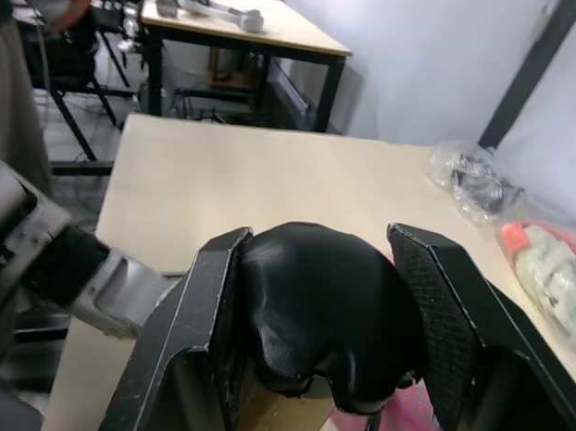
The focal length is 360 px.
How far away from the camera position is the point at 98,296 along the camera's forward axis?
278 mm

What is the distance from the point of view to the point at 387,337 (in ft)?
0.228

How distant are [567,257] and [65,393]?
65.2cm

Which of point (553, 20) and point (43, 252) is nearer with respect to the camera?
point (43, 252)

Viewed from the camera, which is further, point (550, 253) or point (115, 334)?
point (550, 253)

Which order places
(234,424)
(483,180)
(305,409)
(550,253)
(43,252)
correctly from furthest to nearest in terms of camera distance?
(483,180) > (550,253) > (43,252) > (305,409) > (234,424)

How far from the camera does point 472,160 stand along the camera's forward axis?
0.753 meters

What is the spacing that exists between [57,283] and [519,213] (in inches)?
28.40

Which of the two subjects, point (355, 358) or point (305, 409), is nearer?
point (355, 358)

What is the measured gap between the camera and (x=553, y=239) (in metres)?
0.569

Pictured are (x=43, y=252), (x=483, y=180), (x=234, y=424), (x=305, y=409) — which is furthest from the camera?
(x=483, y=180)

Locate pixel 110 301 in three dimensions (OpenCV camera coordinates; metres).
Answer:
(-0.140, 0.068, 0.282)

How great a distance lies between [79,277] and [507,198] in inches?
27.41

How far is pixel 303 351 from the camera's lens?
65 millimetres

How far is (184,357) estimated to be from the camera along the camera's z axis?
0.056 metres

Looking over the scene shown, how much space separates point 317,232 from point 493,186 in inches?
27.68

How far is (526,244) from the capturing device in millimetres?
568

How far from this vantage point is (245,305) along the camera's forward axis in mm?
73

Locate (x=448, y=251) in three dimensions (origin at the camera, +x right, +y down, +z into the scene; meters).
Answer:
(0.032, 0.007, 0.073)

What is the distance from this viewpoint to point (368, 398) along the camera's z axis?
6.4 centimetres

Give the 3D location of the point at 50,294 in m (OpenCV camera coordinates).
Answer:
(-0.177, 0.059, 0.265)

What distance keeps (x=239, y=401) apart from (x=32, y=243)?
26.0cm
